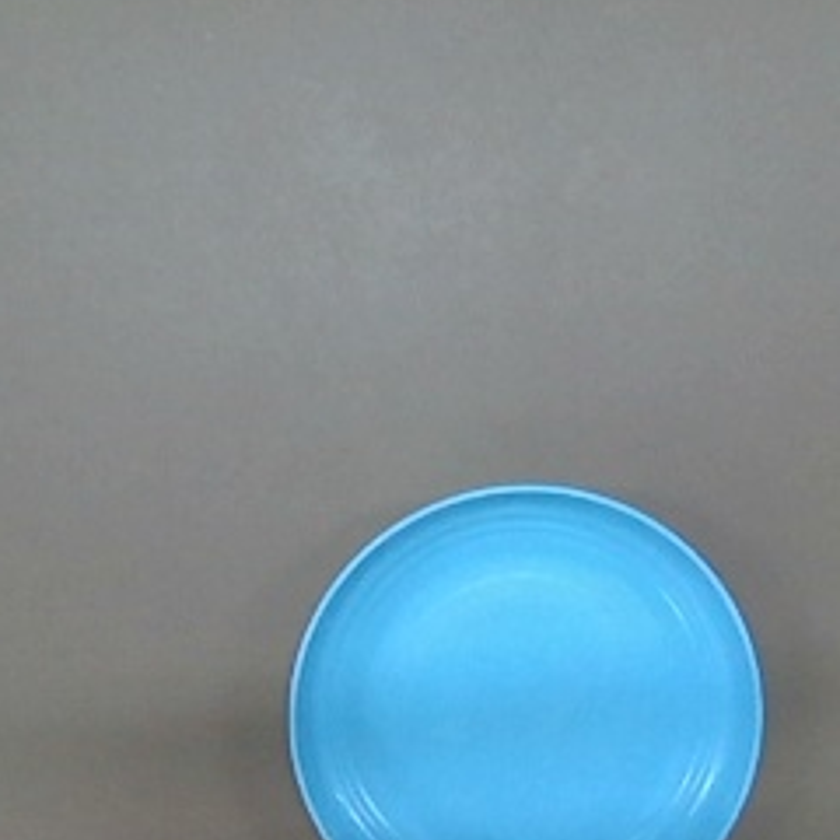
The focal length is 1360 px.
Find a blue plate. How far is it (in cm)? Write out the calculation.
Pixel: (526, 698)
Endpoints: (292, 717), (761, 717)
Apparent size = 761 - 292 = 469 px
Real size: about 19.6 cm
Distance from the camera = focal length * real size / apparent size = 1360 * 19.6 / 469 = 56.8 cm
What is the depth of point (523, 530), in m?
0.569
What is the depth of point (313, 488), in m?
0.578
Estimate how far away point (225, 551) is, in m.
0.581
